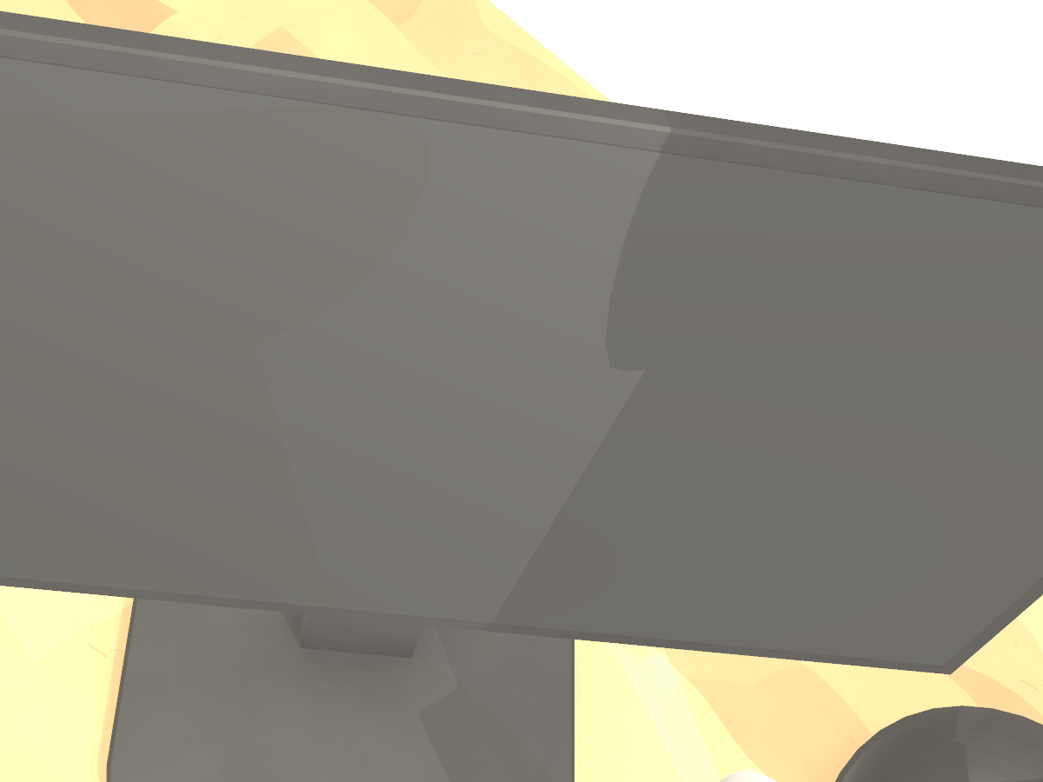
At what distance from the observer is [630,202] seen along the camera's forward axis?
0.447 metres

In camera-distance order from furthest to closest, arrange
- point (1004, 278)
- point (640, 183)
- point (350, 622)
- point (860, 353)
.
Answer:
1. point (350, 622)
2. point (860, 353)
3. point (1004, 278)
4. point (640, 183)

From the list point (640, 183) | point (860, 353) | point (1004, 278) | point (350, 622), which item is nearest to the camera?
point (640, 183)

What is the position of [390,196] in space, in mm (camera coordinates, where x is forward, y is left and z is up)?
(447, 38, 56)

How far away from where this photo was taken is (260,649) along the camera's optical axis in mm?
754

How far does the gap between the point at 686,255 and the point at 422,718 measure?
35.9 centimetres

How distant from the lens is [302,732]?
73.6 cm

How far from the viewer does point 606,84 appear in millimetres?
2090

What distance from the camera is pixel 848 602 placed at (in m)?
0.678

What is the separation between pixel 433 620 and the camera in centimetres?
70.4

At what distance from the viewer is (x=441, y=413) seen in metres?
0.549

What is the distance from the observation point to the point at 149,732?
2.370 ft

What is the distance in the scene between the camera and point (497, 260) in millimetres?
472

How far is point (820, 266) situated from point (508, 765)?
364 millimetres

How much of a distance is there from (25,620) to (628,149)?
45.4 centimetres

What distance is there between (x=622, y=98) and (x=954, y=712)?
1434 mm

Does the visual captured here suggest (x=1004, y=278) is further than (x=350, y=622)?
No

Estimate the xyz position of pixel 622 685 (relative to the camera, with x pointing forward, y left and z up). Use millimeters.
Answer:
(791, -52, -150)

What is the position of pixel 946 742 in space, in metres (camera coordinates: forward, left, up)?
(0.771, -0.211, -0.175)

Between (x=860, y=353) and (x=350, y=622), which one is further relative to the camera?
(x=350, y=622)

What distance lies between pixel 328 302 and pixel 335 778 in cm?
31.6

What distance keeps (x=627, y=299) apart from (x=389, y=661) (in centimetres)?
33.4
